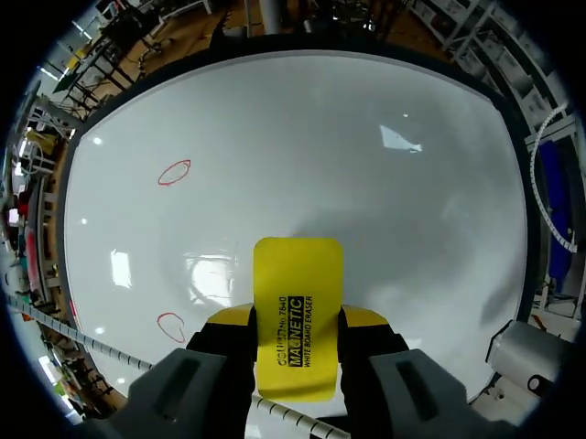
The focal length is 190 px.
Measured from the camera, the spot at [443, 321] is 0.143 m away.
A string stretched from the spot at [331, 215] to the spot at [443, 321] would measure 0.171 m.
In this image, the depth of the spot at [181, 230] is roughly 0.158 m.
